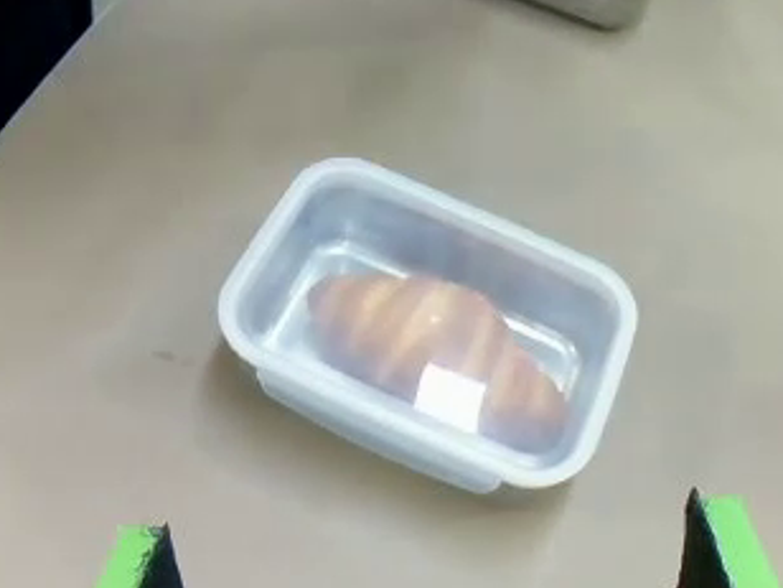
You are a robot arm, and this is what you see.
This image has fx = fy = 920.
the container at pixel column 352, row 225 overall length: 20.0 cm
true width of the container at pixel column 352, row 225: 13.7 cm
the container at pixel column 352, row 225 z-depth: 50.8 cm
